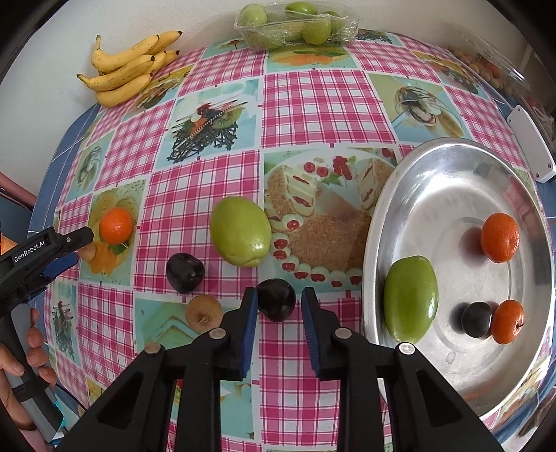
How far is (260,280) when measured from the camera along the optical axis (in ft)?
0.48

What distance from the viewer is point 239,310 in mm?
96

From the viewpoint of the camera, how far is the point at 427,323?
0.306 feet

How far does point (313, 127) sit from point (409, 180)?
98 millimetres

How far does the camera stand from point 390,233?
4.76 inches

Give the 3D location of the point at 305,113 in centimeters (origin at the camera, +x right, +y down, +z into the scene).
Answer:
(2.8, -11.9, 17.6)

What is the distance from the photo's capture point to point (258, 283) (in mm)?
145

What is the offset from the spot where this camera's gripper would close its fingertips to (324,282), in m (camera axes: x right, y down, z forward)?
(0.030, -0.008, 0.008)

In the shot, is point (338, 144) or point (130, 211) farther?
point (130, 211)

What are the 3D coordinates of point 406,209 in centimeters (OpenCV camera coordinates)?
(9.2, -2.1, 13.1)

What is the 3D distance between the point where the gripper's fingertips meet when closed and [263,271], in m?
0.02

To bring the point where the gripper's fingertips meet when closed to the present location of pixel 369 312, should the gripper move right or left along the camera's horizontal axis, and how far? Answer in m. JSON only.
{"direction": "right", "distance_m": 0.047}

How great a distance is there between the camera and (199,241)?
0.528 ft

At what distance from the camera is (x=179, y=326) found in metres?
0.14

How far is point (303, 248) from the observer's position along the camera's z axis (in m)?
0.15

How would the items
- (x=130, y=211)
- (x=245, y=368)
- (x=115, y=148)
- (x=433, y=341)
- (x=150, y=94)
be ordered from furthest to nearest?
(x=150, y=94)
(x=115, y=148)
(x=130, y=211)
(x=433, y=341)
(x=245, y=368)

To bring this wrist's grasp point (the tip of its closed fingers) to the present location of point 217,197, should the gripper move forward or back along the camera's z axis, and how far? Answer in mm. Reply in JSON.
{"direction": "forward", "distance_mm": 38}

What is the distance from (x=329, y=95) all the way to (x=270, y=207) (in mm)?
140

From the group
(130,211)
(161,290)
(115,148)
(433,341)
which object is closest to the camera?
(433,341)

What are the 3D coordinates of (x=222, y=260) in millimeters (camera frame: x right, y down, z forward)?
(-40, 16, 154)

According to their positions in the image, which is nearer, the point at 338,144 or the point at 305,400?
the point at 305,400

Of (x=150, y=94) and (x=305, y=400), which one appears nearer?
(x=305, y=400)

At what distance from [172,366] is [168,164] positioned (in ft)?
0.63

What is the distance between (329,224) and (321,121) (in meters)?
0.10

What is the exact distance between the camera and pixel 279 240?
15.0cm

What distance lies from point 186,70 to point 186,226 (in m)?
0.29

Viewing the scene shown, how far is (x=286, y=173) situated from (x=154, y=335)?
174 mm
